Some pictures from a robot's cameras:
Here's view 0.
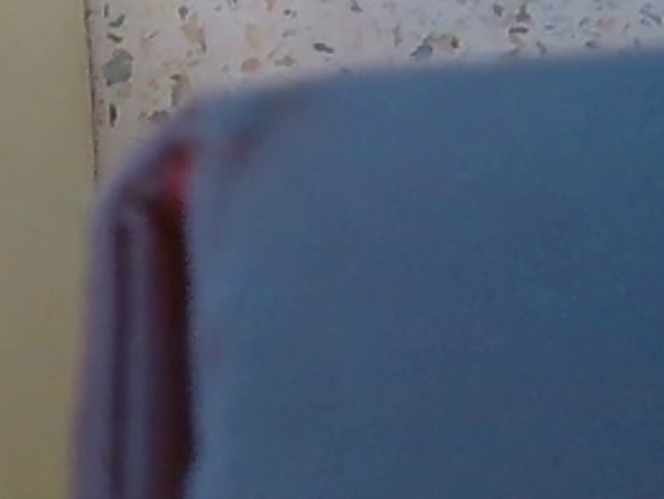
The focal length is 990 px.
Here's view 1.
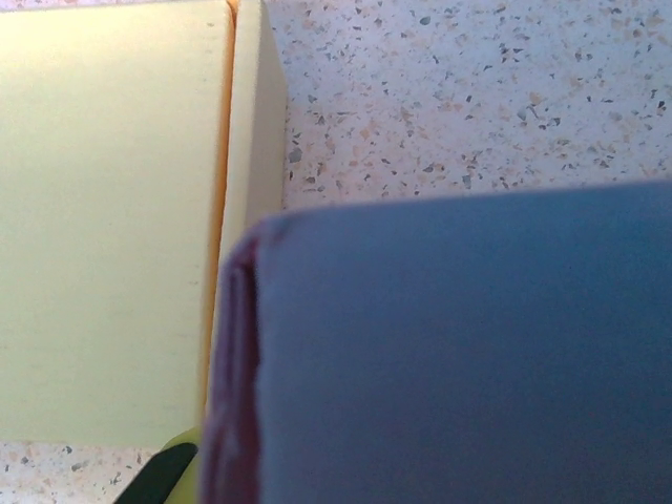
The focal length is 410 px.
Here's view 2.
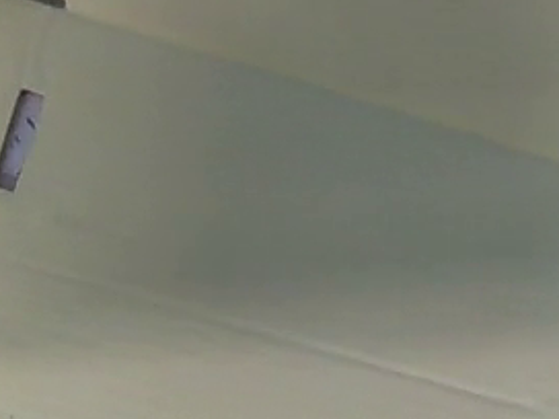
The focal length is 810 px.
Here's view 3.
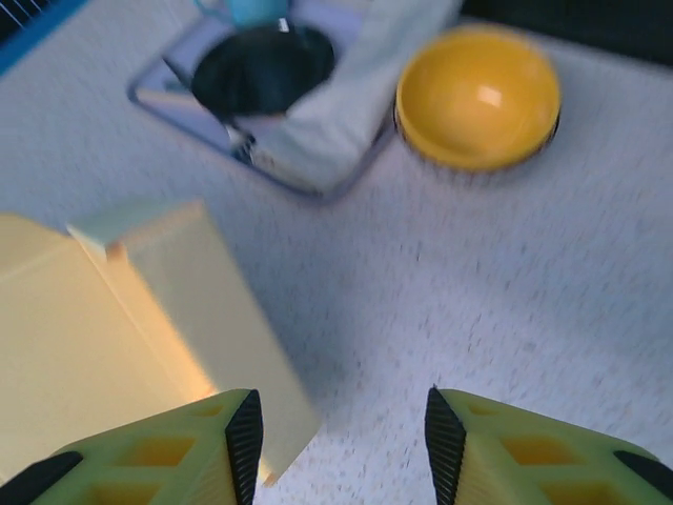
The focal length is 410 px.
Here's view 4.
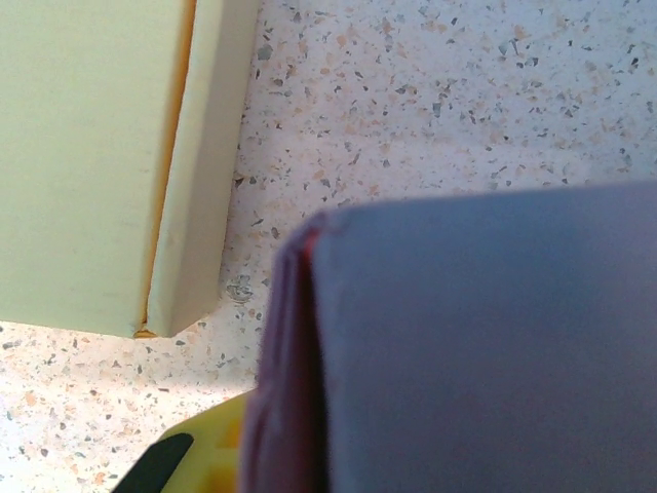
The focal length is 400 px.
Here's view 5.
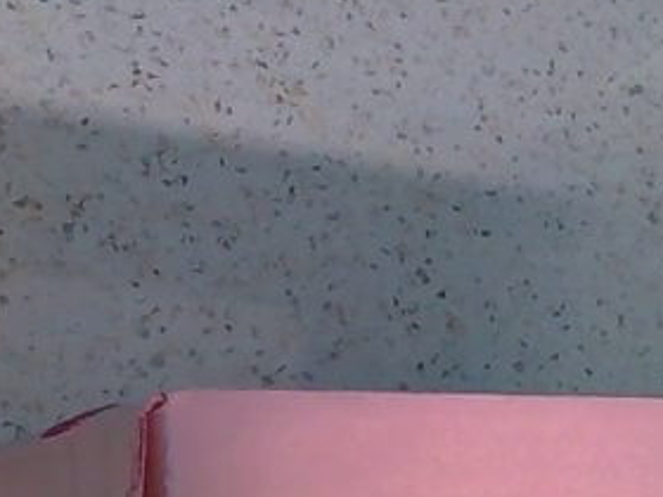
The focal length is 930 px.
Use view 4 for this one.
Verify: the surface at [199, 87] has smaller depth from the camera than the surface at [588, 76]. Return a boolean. True
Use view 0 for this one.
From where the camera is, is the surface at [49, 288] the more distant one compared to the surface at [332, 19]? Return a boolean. False
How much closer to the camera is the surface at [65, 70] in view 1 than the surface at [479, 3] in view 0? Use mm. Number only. 33
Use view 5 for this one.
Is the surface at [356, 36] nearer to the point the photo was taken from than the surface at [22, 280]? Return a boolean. False
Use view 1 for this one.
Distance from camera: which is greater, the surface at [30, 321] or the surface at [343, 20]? surface at [343, 20]
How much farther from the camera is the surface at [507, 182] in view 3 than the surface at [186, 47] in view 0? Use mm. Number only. 205
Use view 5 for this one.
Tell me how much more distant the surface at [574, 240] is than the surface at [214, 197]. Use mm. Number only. 69
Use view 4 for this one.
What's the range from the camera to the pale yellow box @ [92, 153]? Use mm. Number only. 77
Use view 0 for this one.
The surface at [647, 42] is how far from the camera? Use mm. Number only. 125
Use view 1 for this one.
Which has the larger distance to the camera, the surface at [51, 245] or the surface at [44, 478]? surface at [44, 478]
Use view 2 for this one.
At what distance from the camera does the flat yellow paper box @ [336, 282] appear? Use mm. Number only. 163
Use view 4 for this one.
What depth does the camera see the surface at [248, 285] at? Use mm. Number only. 120
